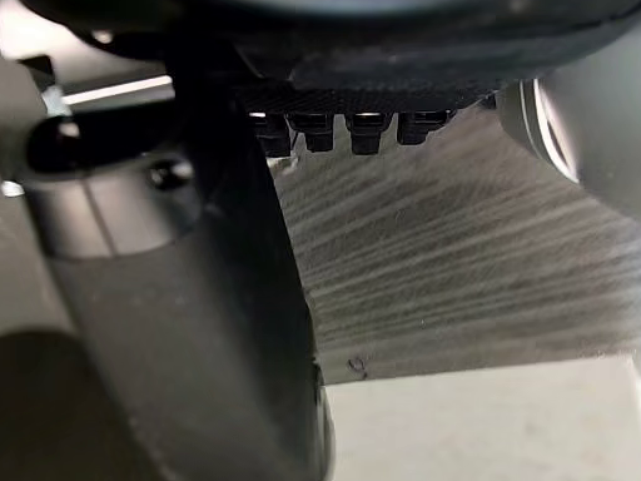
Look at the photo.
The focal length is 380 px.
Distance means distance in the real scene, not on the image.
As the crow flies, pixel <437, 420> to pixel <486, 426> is 0.09 m.
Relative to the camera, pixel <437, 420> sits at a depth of 0.65 m.
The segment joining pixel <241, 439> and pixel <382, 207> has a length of 0.69 m.
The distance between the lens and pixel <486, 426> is 0.58 m.
